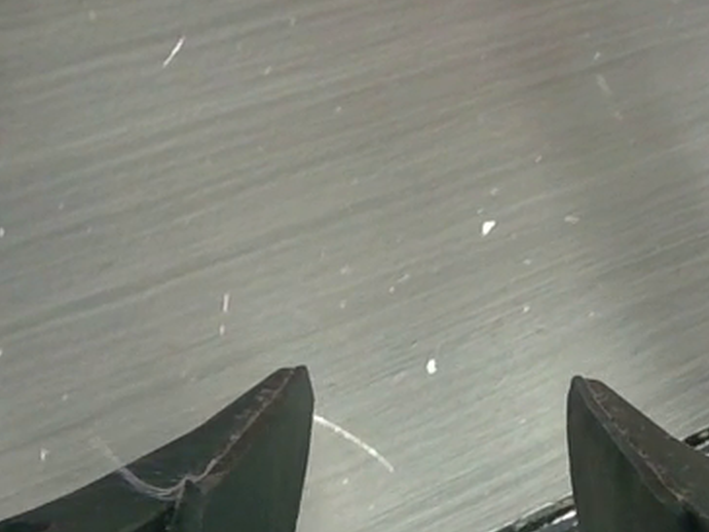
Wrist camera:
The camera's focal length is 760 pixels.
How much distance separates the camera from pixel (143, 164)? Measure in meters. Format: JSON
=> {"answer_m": 0.512}
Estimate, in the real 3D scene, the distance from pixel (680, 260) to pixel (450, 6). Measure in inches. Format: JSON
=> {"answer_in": 10.0}
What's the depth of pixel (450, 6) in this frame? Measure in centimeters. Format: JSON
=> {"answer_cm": 57.2}
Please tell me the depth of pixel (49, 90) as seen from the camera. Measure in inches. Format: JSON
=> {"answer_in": 20.3}
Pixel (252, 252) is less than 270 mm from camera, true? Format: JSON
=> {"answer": false}
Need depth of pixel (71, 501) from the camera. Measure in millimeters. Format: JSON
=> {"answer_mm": 87}
